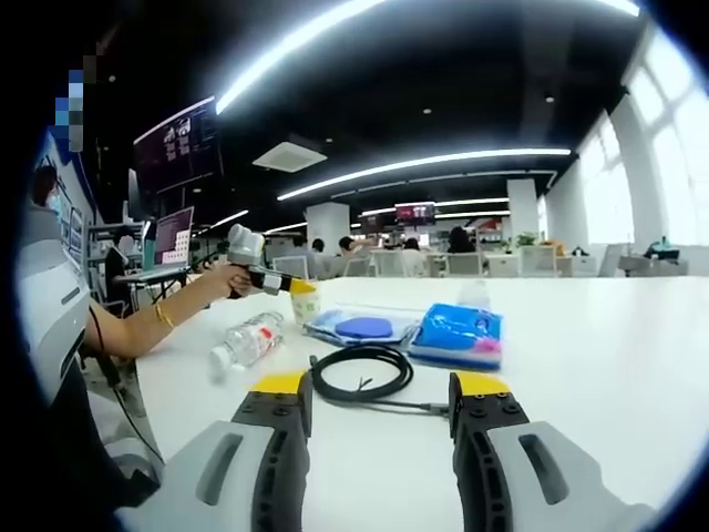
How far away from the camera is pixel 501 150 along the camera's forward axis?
3.38m

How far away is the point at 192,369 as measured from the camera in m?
0.26

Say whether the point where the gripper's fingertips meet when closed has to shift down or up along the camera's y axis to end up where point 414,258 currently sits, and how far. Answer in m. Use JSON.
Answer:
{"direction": "up", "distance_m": 0.187}

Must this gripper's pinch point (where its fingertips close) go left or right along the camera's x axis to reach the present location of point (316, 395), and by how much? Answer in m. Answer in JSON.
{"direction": "left", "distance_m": 0.080}

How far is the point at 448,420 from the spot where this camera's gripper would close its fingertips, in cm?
11.8

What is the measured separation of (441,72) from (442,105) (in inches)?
25.79

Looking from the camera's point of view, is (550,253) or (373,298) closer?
(373,298)

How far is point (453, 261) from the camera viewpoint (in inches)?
104.15

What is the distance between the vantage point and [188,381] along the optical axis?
0.22 m

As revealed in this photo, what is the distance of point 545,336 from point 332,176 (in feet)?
16.04

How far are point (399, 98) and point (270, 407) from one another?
10.472ft

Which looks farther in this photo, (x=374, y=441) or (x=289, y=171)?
(x=289, y=171)

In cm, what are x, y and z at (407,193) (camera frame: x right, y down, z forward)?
(72.0, -173.1, 513.0)

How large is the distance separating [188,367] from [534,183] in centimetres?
568.6

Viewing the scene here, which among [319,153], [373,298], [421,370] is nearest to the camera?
[421,370]

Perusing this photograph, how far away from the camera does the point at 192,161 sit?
0.69m

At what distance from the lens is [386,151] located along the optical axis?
12.429 ft

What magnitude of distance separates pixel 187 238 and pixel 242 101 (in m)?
2.49

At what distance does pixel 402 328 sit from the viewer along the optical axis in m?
0.43

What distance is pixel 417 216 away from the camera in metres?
3.46

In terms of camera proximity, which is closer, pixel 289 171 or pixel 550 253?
pixel 550 253

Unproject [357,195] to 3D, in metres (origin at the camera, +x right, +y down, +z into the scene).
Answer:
(-0.420, -1.706, 5.240)

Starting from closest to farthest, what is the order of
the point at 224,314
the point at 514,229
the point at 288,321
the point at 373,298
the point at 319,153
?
the point at 288,321
the point at 224,314
the point at 373,298
the point at 319,153
the point at 514,229

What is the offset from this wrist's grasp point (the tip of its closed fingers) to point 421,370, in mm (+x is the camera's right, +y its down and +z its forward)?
(50, 81, 163)

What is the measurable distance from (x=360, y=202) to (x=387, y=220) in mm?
1253

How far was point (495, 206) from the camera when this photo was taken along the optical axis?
185.89 inches

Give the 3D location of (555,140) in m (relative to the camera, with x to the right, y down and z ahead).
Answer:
(3.041, -2.184, 2.628)
